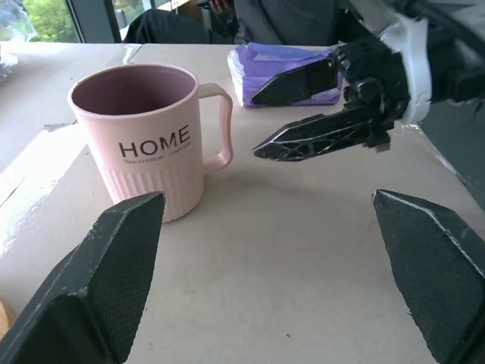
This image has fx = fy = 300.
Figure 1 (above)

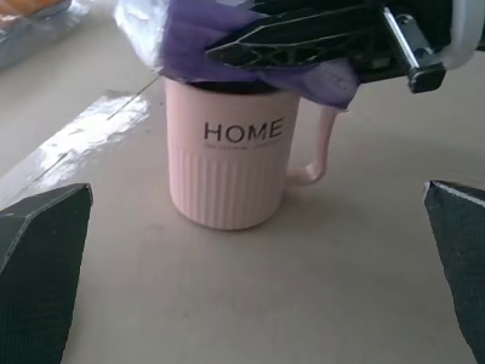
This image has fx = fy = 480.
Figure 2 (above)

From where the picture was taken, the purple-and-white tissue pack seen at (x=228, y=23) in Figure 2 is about 8 in away.
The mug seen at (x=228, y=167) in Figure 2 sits 11 in from the camera.
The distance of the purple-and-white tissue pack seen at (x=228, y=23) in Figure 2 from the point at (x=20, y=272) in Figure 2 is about 6 in.
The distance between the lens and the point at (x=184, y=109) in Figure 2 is 10 in.
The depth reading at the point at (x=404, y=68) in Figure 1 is 7 in.
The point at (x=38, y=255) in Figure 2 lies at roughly 3 in from the camera.
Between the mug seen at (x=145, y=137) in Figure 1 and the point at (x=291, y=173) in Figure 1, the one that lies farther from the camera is the point at (x=291, y=173) in Figure 1.
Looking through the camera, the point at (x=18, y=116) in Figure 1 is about 13 in away.
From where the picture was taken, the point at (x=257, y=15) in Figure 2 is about 8 in away.
